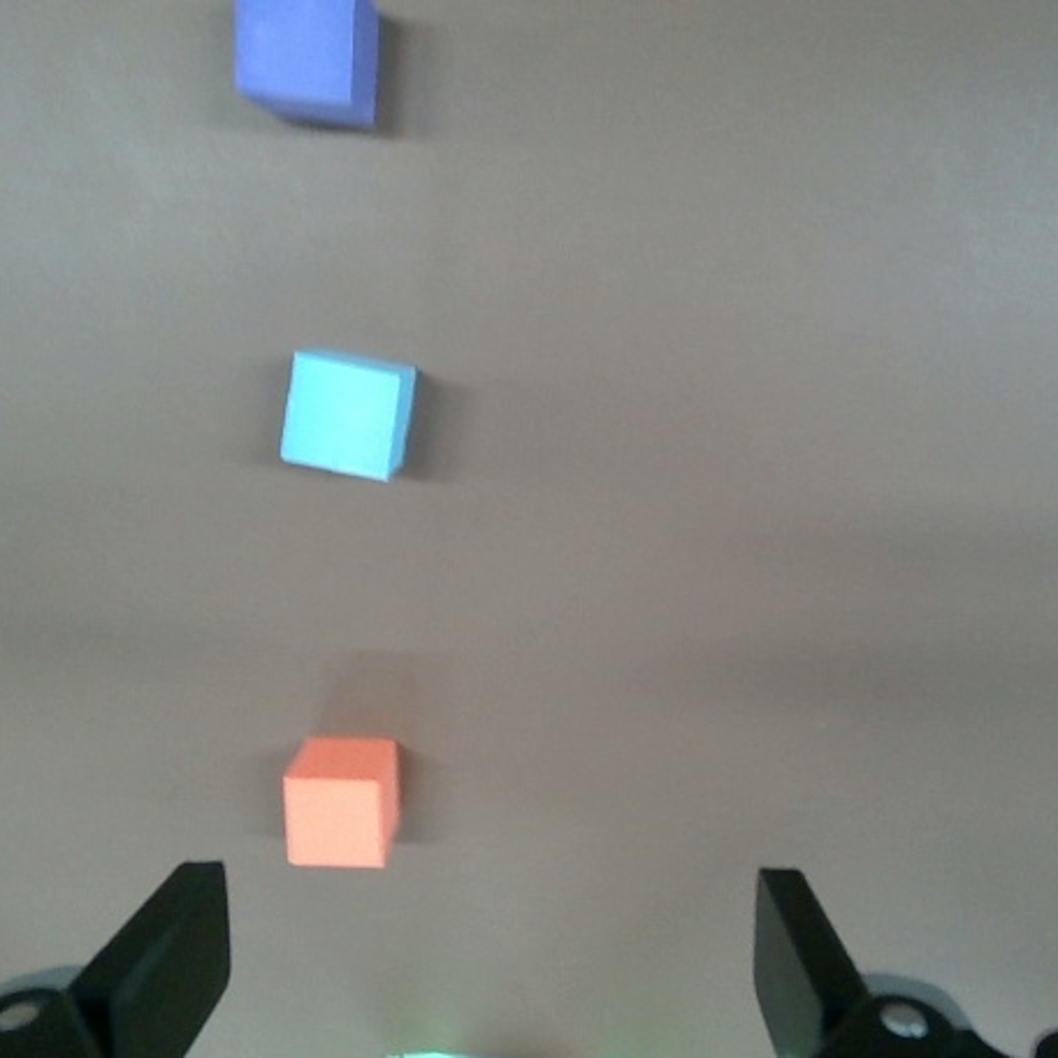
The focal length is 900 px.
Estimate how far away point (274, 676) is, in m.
0.607
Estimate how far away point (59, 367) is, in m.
0.550
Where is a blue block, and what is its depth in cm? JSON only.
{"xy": [305, 52], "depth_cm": 45.1}
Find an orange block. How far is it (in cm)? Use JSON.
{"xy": [339, 783], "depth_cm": 56.7}
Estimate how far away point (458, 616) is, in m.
0.595
